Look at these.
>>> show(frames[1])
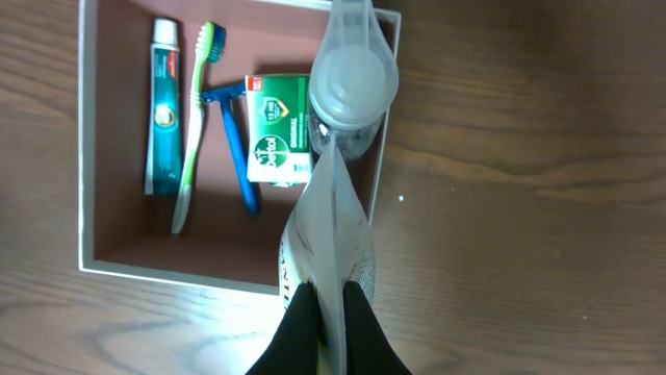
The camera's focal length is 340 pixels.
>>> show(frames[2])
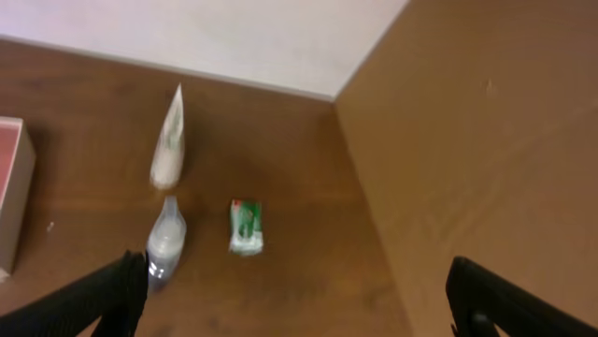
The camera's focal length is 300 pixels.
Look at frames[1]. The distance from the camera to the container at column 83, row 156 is 21.7 cm.
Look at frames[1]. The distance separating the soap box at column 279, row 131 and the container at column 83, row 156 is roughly 13.3 cm.
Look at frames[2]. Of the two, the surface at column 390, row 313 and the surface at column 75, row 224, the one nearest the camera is the surface at column 75, row 224.
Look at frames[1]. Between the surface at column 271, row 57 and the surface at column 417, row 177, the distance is 16.7 cm.
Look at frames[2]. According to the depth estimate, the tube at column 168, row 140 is 42.2 cm from the camera.
